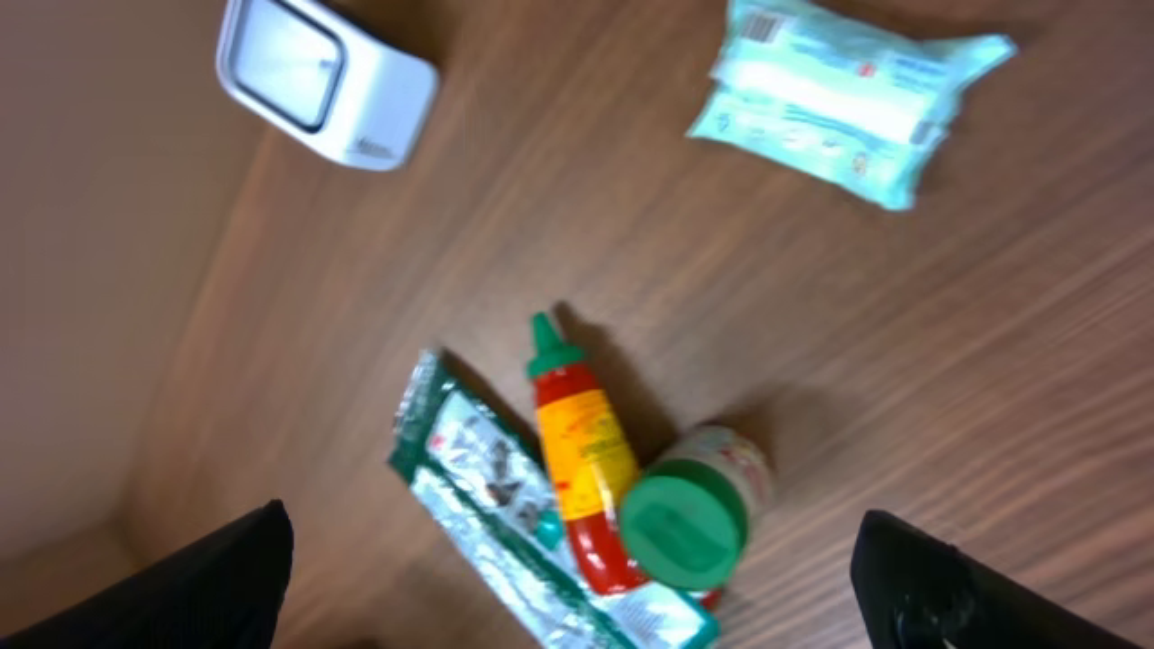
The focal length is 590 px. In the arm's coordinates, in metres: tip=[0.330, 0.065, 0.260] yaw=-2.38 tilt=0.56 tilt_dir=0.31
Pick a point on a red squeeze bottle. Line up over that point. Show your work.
Red squeeze bottle: at (590, 460)
Where the gripper would land: (812, 304)
Gap right in the picture ≈ -0.113 m
Gap up in the picture ≈ -0.098 m
Picture right, in the arm's axes = (cos(yaw), sin(yaw)) = (cos(-2.38), sin(-2.38)) = (-0.724, -0.690)
Picture up, in the arm's axes = (-sin(yaw), cos(yaw)) = (0.690, -0.724)
Move = gap right · picture right + gap up · picture up = -0.113 · (-0.724, -0.690) + (-0.098) · (0.690, -0.724) = (0.014, 0.149) m
Goal = tip + move = (0.330, 0.065) + (0.014, 0.149) = (0.344, 0.214) m
Length of the move = √(0.014² + 0.149²) = 0.150 m
Lined up to begin with (within 0.02 m)? 0.150 ≥ 0.02, so no
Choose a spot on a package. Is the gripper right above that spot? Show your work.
Package: at (835, 98)
Where the gripper would land: (812, 304)
Gap right in the picture ≈ 0.007 m
Gap up in the picture ≈ 0.103 m
Picture right, in the arm's axes = (cos(yaw), sin(yaw)) = (cos(-2.38), sin(-2.38)) = (-0.724, -0.690)
Picture up, in the arm's axes = (-sin(yaw), cos(yaw)) = (0.690, -0.724)
Move = gap right · picture right + gap up · picture up = 0.007 · (-0.724, -0.690) + 0.103 · (0.690, -0.724) = (0.066, -0.079) m
Goal = tip + move = (0.330, 0.065) + (0.066, -0.079) = (0.396, -0.014) m
Length of the move = √(0.066² + (-0.079)²) = 0.103 m
Lined up (within 0.02 m)? 0.103 ≥ 0.02, so no
